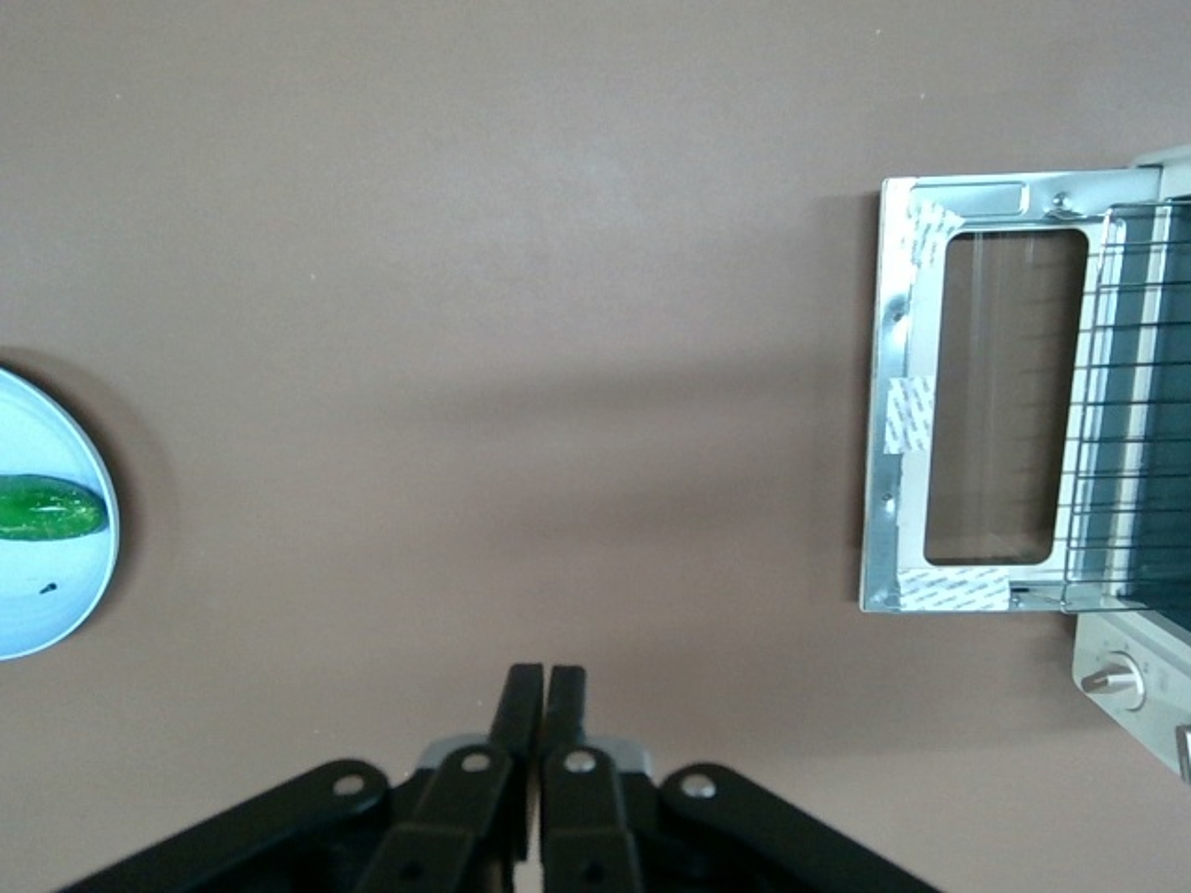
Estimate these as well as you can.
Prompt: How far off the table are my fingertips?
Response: 36.0 cm

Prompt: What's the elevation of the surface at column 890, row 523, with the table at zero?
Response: 3.4 cm

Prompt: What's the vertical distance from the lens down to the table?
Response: 49.9 cm

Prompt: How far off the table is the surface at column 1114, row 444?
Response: 4.1 cm

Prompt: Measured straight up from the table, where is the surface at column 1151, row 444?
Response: 4.3 cm

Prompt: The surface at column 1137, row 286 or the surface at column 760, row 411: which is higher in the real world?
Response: the surface at column 1137, row 286

